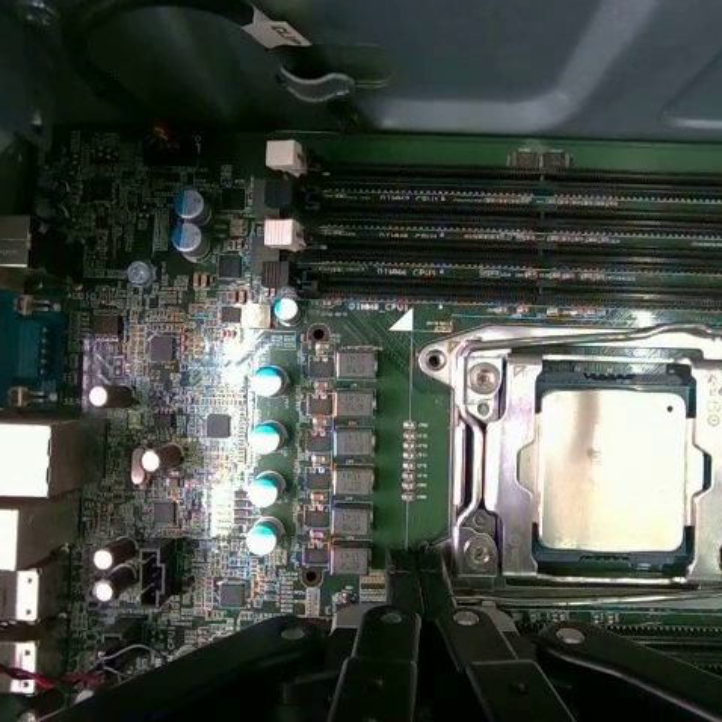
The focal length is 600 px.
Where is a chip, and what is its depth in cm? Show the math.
Position in the image: (352, 363)
Opposite edges: (336, 364), (376, 364)
Size in pixels = 376 - 336 = 40 px
Actual size ≈ 1.1 cm
Distance from the camera = focal length * actual size / size in pixels = 600 * 1.1 / 40 = 16.5 cm
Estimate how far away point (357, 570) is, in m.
0.159
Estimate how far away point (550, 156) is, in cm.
16.4
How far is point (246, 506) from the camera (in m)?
0.163
